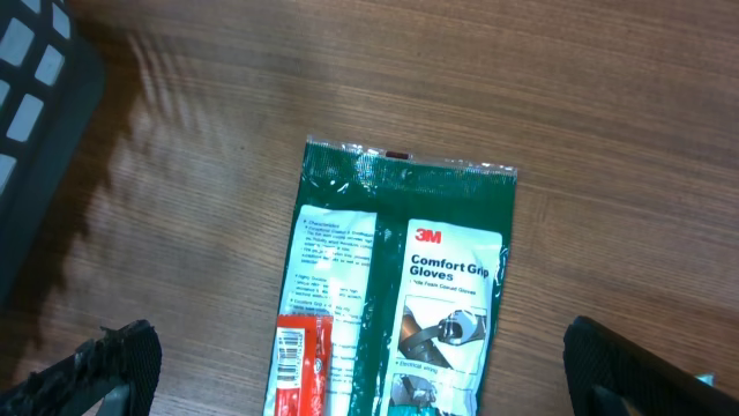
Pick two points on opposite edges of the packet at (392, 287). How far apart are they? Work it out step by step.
Real size ≈ 13.5 cm
Edge pixels: (285, 271), (499, 303)
Apparent size = √((499 − 285)² + (303 − 271)²) = 216 px
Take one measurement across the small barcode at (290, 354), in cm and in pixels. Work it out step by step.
Real size ≈ 3.2 cm
Edge pixels: (290, 328), (290, 387)
Apparent size = 387 − 328 = 59 px
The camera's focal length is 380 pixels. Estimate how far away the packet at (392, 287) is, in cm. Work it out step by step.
Depth = focal length × real size / apparent size = 380 × 13.5 / 216 = 23.8 cm
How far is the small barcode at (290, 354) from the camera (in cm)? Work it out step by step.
Depth = focal length × real size / apparent size = 380 × 3.2 / 59 = 20.6 cm
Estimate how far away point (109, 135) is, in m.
0.264
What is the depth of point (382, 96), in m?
0.264
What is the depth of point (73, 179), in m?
0.260
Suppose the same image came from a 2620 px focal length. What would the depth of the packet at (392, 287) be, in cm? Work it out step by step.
Depth = focal length × real size / apparent size = 2620 × 13.5 / 216 = 163.8 cm
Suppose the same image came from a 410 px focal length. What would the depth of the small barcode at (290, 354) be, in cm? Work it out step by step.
Depth = focal length × real size / apparent size = 410 × 3.2 / 59 = 22.2 cm
